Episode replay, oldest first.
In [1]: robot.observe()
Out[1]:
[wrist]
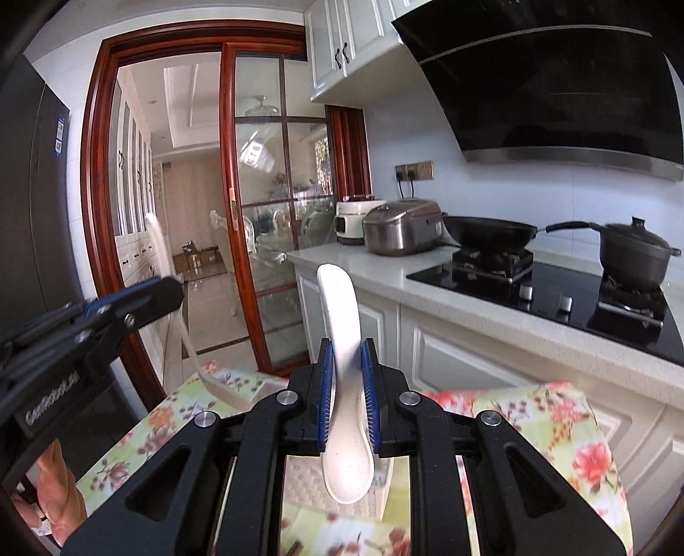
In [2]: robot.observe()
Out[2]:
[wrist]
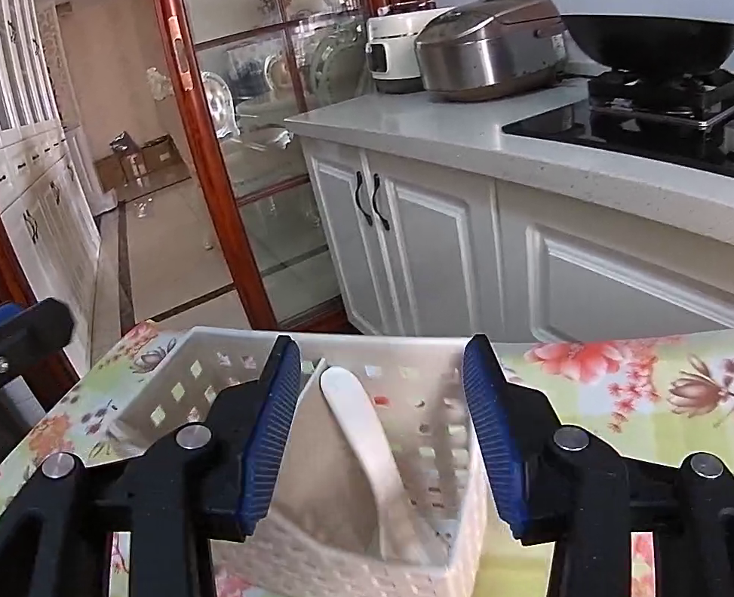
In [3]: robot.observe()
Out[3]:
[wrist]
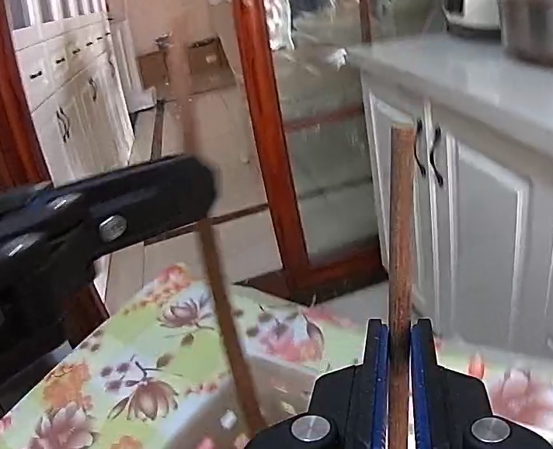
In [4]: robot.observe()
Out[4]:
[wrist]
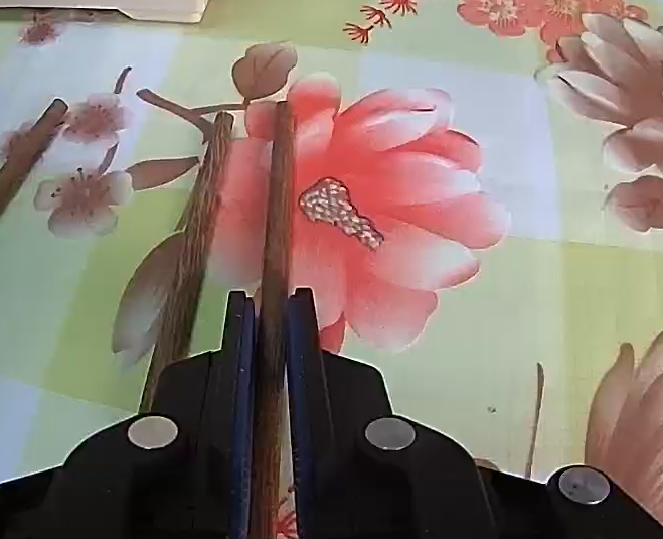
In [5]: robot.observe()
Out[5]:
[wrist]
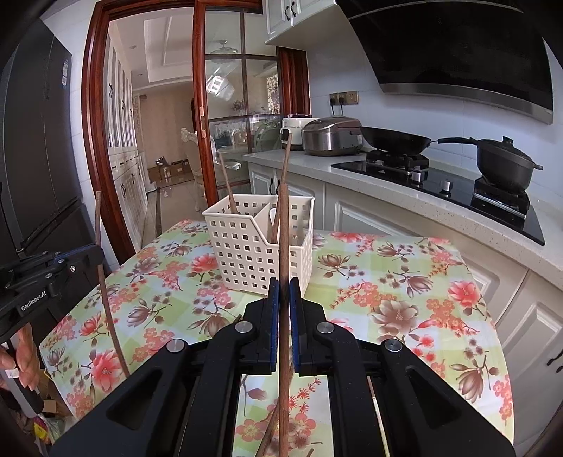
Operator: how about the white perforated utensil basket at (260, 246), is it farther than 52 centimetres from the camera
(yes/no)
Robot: no
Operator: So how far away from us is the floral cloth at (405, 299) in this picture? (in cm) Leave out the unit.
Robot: 31.1
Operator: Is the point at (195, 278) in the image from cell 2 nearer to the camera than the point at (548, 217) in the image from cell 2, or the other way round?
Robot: point at (548, 217) in the image from cell 2
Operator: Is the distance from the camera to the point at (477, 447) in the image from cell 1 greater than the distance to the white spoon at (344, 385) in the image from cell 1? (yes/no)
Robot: no
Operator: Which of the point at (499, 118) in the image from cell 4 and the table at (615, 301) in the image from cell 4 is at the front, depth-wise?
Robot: table at (615, 301) in the image from cell 4
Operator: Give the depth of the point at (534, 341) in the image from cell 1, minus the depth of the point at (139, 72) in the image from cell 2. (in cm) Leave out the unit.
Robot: -428.6
